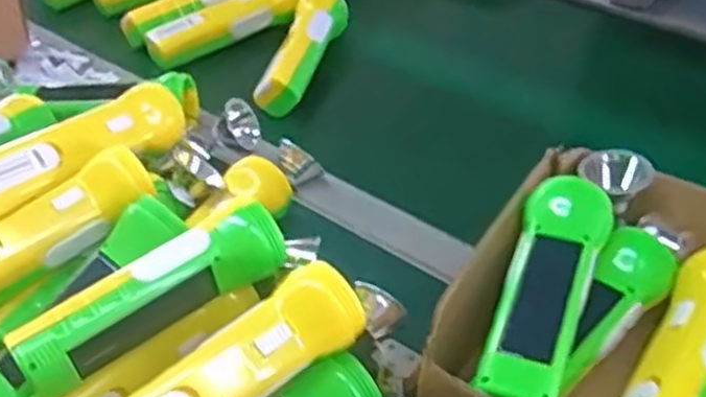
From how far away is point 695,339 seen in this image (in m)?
0.440

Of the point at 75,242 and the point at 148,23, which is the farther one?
the point at 148,23

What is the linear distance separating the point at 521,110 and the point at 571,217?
505 millimetres

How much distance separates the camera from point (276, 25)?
80.4cm

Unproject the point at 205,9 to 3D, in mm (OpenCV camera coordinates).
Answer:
(-148, -187, 782)

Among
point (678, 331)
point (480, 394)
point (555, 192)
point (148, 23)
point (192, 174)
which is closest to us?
point (480, 394)

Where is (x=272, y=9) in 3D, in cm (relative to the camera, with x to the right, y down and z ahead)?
(-8.3, -18.9, 79.9)

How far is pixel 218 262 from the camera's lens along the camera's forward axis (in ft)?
1.453

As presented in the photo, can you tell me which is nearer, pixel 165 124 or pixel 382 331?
pixel 382 331

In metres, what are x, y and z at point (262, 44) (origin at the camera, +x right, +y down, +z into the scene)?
(-0.095, -0.158, 0.815)

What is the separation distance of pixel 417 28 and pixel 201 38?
35.3 centimetres

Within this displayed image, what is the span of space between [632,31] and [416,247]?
0.473 meters

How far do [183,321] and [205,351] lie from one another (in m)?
0.069

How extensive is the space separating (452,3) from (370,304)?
0.625m

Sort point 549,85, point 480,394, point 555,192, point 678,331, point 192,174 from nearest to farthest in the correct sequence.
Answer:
point 480,394, point 678,331, point 555,192, point 192,174, point 549,85

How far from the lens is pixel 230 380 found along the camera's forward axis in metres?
0.395

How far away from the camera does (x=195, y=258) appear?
436mm

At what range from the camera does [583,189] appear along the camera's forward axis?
49.7 centimetres

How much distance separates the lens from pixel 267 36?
812 millimetres

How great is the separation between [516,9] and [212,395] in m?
0.709

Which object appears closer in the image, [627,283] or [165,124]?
[627,283]

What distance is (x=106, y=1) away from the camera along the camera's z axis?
2.790 feet

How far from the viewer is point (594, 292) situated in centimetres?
47.3
